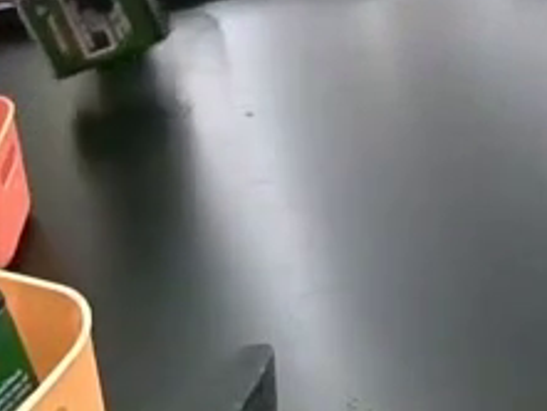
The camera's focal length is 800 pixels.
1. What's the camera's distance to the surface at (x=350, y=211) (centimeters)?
43.4cm
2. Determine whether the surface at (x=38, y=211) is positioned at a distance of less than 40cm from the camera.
No
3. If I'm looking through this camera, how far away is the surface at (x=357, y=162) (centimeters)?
47.9cm
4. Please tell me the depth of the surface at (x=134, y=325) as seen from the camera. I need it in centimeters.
37.8cm
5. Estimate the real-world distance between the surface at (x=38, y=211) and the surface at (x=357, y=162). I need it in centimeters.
18.9cm
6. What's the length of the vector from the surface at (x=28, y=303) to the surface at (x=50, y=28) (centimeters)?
30.4cm
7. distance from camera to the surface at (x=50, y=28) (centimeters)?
55.6cm
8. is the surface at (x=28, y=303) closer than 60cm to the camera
Yes
